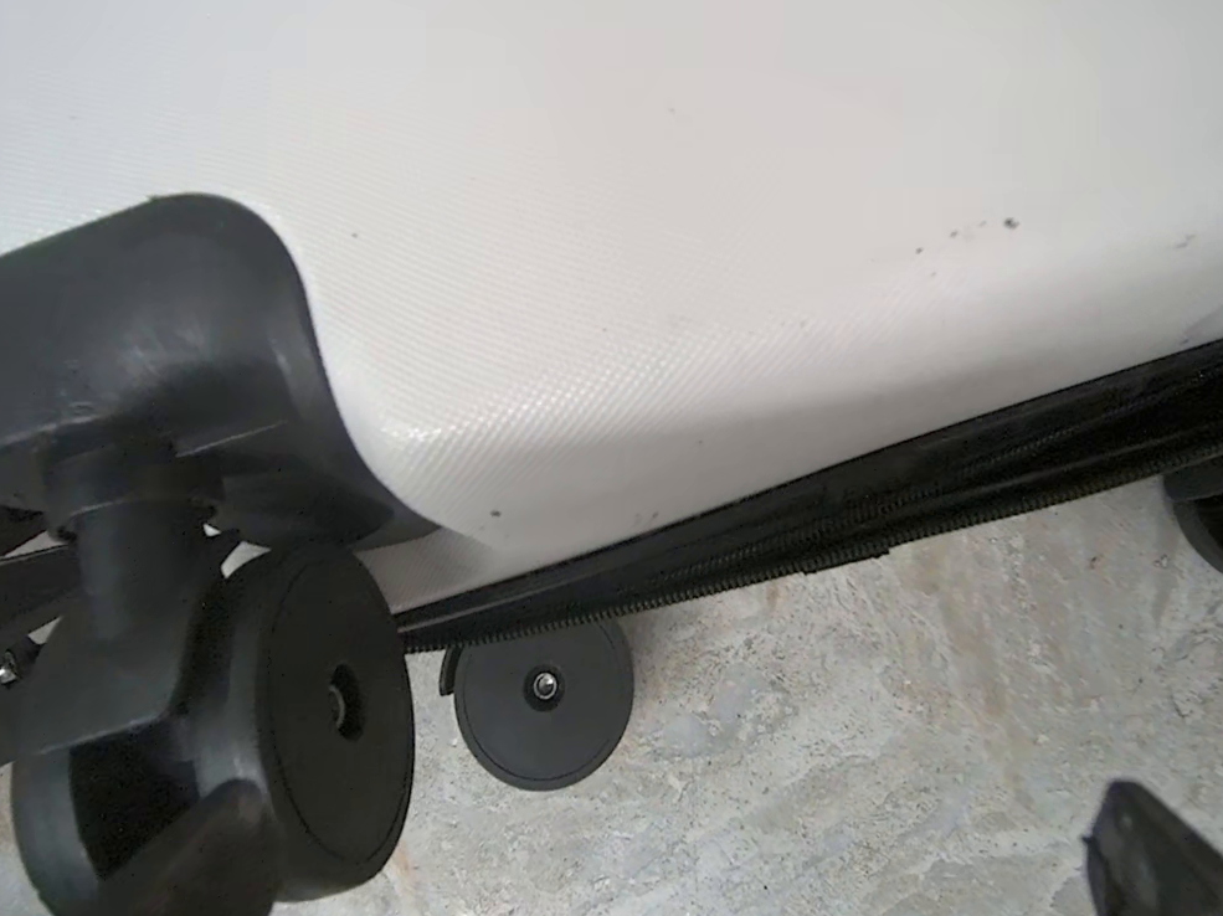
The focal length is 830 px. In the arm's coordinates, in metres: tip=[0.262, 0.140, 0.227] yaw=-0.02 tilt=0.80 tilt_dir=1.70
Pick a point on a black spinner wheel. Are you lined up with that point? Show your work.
Black spinner wheel: pixel (299, 685)
Going straight down, the gripper lands at: (744, 711)
Gap right in the picture ≈ -0.063 m
Gap up in the picture ≈ 0.014 m
Picture right, in the arm's axes = (cos(yaw), sin(yaw)) = (cos(-0.02), sin(-0.02)) = (1.000, -0.020)
Picture up, in the arm's axes = (-sin(yaw), cos(yaw)) = (0.020, 1.000)
Move = gap right × picture right + gap up × picture up = -0.063 × (1.000, -0.020) + 0.014 × (0.020, 1.000) = (-0.063, 0.015) m
Goal = tip + move = (0.262, 0.140) + (-0.063, 0.015) = (0.199, 0.155) m
Distance to move = √((-0.063)² + 0.015²) = 0.065 m
Lined up (within 0.02 m)? 0.065 ≥ 0.02, so no
